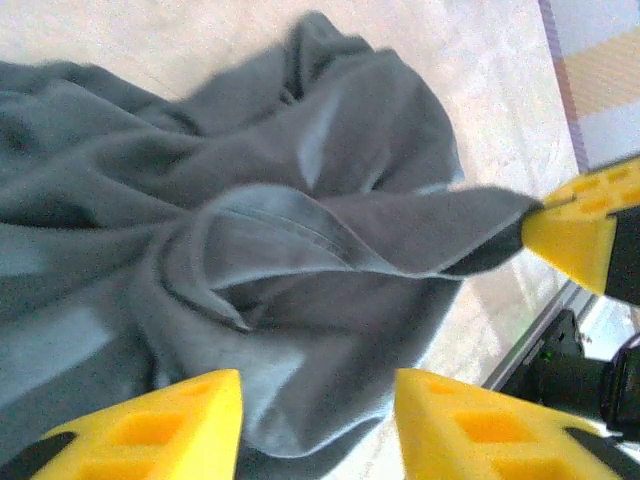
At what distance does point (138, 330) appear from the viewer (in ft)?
0.51

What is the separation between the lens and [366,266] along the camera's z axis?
0.16 m

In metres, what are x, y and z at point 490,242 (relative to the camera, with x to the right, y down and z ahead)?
(0.079, 0.000, 0.175)

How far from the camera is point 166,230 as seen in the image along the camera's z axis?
14.9cm

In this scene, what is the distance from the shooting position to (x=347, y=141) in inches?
8.81

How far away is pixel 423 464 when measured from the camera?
7.3 cm

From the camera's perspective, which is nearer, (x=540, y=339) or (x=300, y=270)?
(x=300, y=270)

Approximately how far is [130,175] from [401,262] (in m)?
0.11

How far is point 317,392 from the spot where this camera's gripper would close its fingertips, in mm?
95

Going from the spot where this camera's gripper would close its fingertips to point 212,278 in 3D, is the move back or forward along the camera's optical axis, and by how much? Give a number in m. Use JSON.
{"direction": "forward", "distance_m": 0.052}

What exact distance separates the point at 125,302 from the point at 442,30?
0.36 m

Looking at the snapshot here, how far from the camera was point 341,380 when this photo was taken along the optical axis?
18.7cm

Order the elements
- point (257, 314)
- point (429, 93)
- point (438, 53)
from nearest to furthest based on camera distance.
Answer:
point (257, 314), point (429, 93), point (438, 53)

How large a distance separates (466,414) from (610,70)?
632 millimetres

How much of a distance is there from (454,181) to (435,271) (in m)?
0.11

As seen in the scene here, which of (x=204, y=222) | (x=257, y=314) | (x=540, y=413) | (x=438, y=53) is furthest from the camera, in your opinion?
(x=438, y=53)

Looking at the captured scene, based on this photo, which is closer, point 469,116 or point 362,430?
point 362,430

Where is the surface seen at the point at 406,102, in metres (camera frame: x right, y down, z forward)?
(0.058, -0.087, 0.245)

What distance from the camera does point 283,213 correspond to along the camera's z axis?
0.15 meters

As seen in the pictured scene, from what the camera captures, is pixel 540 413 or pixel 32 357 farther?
pixel 32 357

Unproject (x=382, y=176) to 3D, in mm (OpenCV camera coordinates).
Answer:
(41, -39, 235)

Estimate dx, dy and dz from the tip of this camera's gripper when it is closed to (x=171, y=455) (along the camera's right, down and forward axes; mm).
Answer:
(-22, -4, -36)

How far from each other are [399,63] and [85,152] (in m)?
0.19

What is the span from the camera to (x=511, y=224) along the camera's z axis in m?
0.17

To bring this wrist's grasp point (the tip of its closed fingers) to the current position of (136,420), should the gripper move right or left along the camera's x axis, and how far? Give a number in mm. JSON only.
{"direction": "left", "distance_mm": 33}

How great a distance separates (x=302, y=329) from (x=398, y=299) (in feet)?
0.17

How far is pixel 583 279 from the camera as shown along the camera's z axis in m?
0.16
